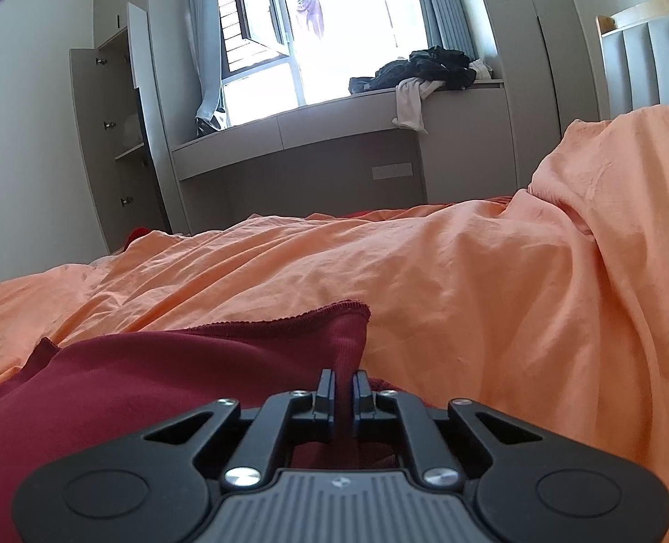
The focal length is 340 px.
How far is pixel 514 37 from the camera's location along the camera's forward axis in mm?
1188

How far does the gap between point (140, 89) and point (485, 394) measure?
203.9cm

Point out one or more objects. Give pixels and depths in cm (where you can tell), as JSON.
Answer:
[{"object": "grey window bench", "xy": [339, 119]}, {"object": "garment", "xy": [180, 374], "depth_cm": 15.0}, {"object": "padded headboard", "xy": [649, 60]}]

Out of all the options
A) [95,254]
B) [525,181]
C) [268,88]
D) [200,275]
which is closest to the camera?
[200,275]

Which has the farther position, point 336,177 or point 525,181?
point 336,177

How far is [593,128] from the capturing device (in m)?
0.47

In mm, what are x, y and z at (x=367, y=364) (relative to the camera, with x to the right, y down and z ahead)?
(18, 52, 183)

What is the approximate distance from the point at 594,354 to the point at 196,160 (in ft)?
6.57

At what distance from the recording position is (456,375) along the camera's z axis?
16.3 cm

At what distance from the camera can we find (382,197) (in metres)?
2.17

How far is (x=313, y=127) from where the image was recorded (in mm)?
1588

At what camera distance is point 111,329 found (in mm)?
366

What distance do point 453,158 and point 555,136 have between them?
0.57m

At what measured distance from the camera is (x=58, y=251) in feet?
4.82

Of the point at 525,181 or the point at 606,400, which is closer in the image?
the point at 606,400

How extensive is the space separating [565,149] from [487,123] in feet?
3.39

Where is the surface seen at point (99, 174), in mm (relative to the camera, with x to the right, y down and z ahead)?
(-1529, -665, 1759)

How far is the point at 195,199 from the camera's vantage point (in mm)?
1967
